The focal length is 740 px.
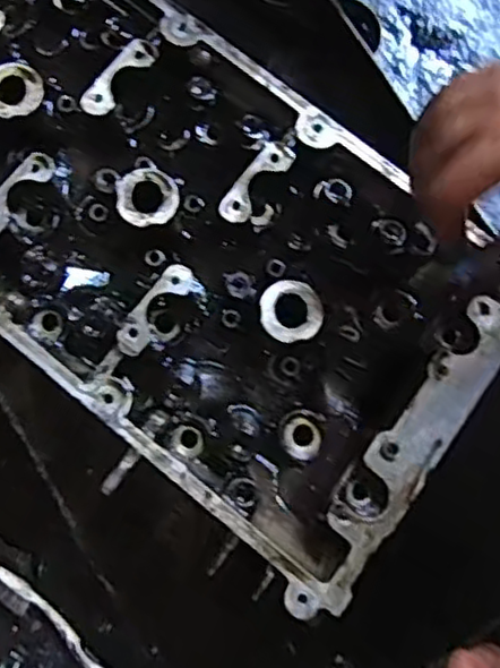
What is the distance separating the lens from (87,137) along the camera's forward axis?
465 mm

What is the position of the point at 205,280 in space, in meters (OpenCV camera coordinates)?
(-0.029, -0.035, 0.475)

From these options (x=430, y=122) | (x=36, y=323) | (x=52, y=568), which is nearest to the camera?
(x=430, y=122)

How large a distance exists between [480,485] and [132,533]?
0.255m

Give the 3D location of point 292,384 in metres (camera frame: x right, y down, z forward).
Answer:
(0.024, 0.028, 0.474)

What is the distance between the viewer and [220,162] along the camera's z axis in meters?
0.472

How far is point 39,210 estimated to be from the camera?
449 millimetres

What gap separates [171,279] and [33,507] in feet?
0.708

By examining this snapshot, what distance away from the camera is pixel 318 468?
1.519 ft

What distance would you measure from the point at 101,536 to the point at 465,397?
26.0 centimetres

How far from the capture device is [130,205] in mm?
422

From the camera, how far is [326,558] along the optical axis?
1.480 ft

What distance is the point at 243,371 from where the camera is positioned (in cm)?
46.9

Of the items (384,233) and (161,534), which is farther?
(161,534)

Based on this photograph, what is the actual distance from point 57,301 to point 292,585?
0.658 ft

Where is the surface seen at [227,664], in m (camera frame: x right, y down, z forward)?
(-0.018, 0.212, 0.536)

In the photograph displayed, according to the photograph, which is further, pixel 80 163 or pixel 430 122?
pixel 80 163

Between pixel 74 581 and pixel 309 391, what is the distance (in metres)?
0.213

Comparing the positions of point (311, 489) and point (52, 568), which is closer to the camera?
point (311, 489)

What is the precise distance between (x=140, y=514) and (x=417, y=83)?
38.7 cm

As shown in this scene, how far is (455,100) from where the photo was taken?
1.205 ft

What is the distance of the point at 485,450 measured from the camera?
1.919 feet

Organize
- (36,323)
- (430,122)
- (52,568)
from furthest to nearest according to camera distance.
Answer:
(52,568) → (36,323) → (430,122)
